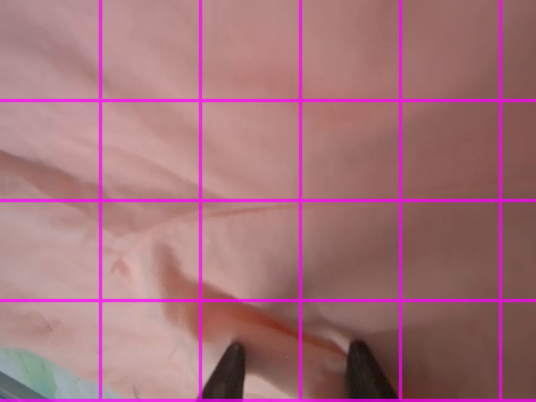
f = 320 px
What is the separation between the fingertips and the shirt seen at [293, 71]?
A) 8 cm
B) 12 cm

A) 8 cm

